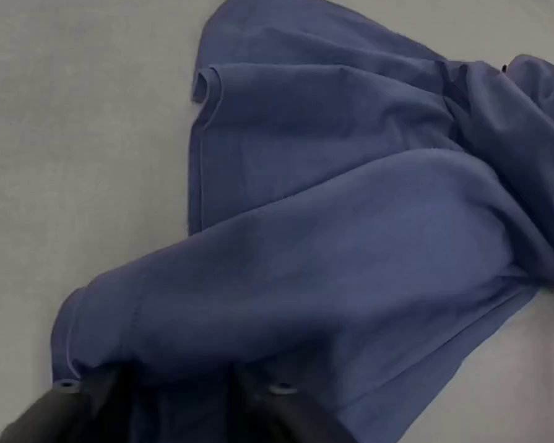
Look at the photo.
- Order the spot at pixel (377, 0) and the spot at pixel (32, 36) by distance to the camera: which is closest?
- the spot at pixel (32, 36)
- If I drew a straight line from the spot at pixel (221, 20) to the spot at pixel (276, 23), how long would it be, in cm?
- about 5.8 centimetres
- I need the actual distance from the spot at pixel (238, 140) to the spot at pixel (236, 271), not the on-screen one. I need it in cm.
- about 8.3 centimetres
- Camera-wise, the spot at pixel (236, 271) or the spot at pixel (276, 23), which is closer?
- the spot at pixel (236, 271)
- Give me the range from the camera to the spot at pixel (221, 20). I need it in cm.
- about 23.0 centimetres
